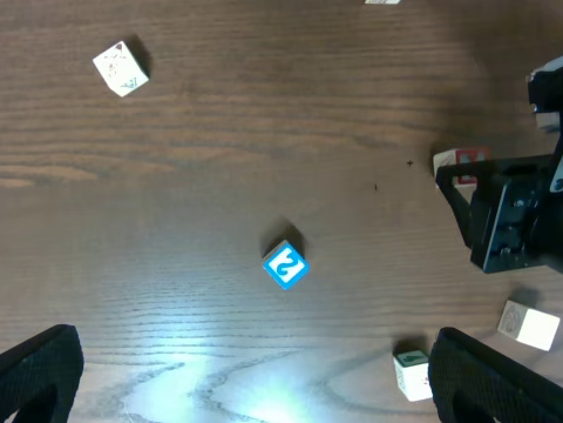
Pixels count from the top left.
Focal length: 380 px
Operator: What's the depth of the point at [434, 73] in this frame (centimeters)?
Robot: 36.2 cm
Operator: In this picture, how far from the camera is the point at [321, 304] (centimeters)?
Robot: 36.1 cm
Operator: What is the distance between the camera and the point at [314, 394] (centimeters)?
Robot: 36.4 cm
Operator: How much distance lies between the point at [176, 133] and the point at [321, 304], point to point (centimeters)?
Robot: 20.9 cm
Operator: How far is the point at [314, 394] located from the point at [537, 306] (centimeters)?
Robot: 22.8 cm
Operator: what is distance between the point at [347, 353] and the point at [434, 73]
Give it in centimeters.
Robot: 27.2 cm
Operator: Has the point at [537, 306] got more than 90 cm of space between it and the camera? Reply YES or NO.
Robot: NO
